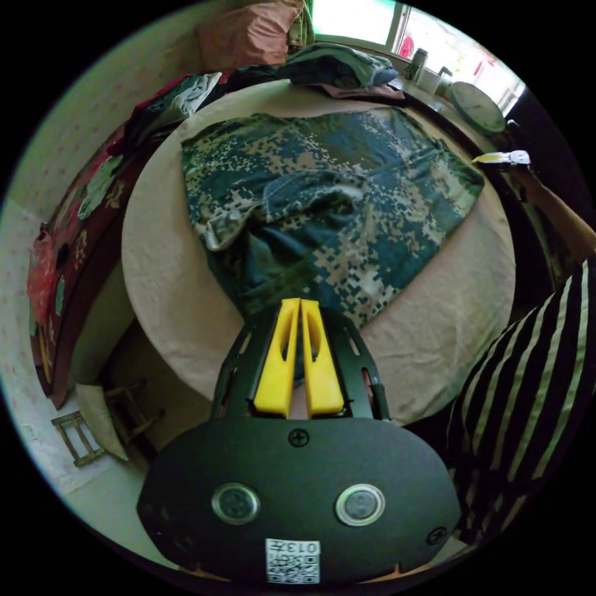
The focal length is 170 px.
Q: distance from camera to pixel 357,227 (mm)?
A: approximately 240mm
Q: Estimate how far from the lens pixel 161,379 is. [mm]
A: approximately 1000mm
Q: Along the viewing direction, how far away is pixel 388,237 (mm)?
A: approximately 242mm
